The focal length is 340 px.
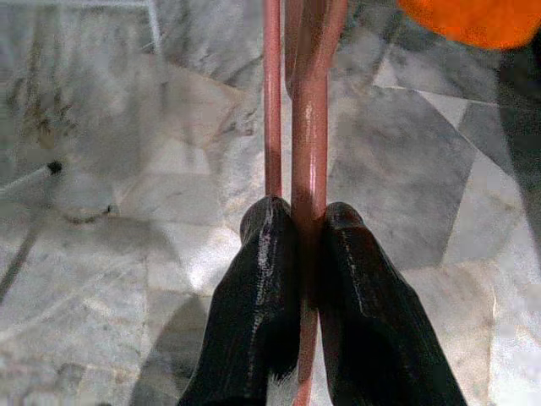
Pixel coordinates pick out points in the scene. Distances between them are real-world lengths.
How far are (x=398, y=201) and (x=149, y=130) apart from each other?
65.9 cm

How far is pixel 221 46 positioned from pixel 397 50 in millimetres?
513

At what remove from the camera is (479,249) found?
0.788 meters

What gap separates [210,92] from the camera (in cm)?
94.0

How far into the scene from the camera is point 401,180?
84.5 centimetres

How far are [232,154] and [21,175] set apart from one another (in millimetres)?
532

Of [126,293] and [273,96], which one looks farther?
[126,293]

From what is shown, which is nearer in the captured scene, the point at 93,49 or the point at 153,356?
the point at 153,356

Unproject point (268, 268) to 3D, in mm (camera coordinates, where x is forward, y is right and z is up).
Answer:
(64, 0, -13)

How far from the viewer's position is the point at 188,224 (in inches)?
31.76

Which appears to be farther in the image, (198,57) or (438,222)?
(198,57)

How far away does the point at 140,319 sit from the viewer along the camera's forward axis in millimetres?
732

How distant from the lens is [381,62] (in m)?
0.974

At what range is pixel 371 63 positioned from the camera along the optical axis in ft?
3.194

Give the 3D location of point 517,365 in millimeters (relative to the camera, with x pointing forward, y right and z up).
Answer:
(704, 512, -338)

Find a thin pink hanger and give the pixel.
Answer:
(308, 128)

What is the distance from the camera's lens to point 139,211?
82.2 cm

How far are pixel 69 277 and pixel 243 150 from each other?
0.494m
